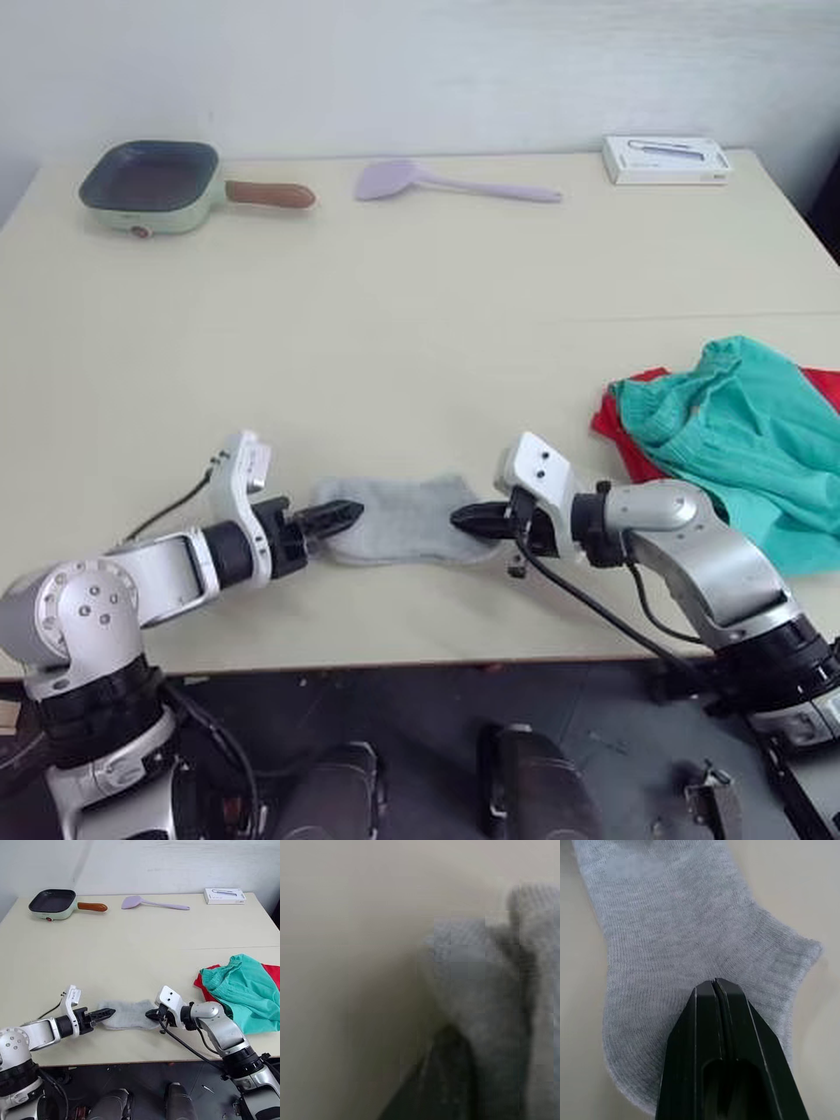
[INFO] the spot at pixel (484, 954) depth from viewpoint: 8 cm.
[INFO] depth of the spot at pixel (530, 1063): 6 cm.
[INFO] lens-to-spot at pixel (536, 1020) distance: 7 cm.
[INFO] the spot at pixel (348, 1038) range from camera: 9 cm.
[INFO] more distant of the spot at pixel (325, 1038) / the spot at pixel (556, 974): The spot at pixel (325, 1038).
